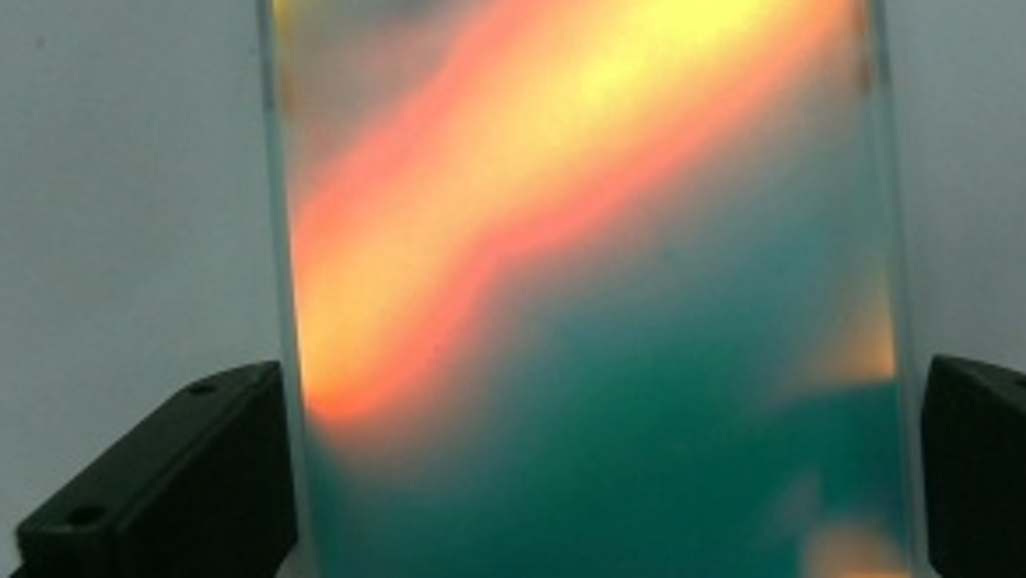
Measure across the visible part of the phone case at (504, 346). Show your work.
Actual size ≈ 7.2 cm
Edge pixels: (283, 355), (903, 330)
Size in the image = √((903 - 283)² + (355 - 330)²) = 621 px
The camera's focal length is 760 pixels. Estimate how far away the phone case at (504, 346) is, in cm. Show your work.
Distance = focal length × actual size / size in the image = 760 × 7.2 / 621 = 8.8 cm
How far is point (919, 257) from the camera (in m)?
0.097
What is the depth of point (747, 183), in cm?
8.8
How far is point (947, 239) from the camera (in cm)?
10.0
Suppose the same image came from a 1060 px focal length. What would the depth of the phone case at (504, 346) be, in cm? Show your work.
Distance = focal length × actual size / size in the image = 1060 × 7.2 / 621 = 12.3 cm
